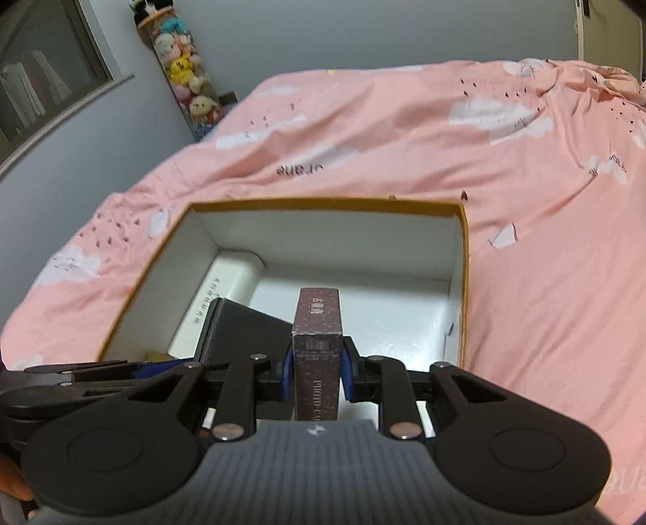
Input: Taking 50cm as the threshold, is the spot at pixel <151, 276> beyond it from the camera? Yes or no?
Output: No
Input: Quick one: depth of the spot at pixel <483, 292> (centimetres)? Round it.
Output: 25cm
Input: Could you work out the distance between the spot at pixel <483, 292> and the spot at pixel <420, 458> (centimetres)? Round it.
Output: 25cm
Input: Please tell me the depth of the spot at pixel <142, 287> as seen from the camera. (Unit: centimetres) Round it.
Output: 28cm
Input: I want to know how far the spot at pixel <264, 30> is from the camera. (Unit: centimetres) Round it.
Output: 142cm
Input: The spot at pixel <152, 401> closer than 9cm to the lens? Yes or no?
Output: Yes
